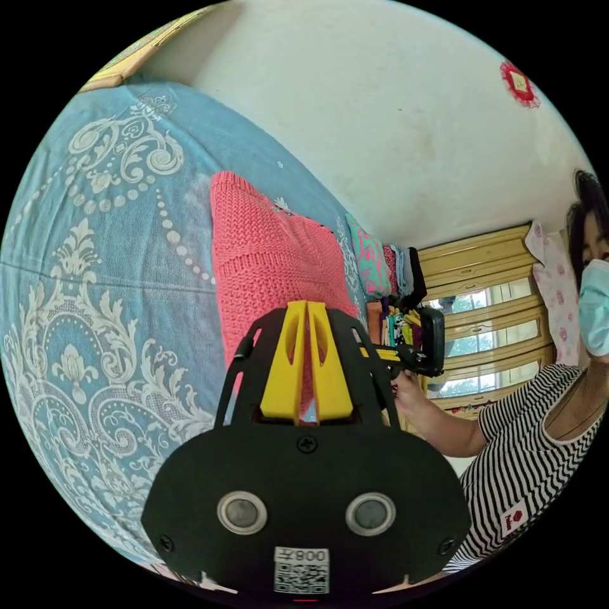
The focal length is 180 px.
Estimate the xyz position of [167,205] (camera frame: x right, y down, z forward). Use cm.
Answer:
(-18.5, -13.9, 17.0)

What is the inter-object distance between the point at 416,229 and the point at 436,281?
0.500 m

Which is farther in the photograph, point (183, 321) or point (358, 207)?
point (358, 207)

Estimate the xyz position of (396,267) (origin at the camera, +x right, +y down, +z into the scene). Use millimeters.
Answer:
(557, -254, 990)

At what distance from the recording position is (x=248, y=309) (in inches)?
7.03

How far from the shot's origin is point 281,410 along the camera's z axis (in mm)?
62

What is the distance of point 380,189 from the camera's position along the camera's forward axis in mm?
696

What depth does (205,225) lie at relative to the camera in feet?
0.718

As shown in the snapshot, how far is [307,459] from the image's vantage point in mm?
43

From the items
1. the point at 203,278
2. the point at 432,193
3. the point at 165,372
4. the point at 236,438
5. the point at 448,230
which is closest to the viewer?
the point at 236,438

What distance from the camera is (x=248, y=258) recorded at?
185 millimetres

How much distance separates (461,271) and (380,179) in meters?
1.098

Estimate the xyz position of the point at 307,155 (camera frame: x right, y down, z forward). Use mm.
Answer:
(8, -555, 500)

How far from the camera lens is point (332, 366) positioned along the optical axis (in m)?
0.079

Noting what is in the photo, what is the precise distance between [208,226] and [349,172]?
26.02 inches

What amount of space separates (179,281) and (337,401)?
217 mm

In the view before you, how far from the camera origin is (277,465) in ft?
0.134

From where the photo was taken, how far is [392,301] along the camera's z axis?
0.949m

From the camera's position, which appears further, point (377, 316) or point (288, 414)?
point (377, 316)

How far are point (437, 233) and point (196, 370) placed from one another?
1.584 m

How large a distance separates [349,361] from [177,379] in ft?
0.637

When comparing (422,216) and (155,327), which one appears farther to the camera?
(422,216)

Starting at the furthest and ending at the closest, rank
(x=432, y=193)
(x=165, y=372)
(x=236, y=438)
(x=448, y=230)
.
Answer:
1. (x=448, y=230)
2. (x=432, y=193)
3. (x=165, y=372)
4. (x=236, y=438)
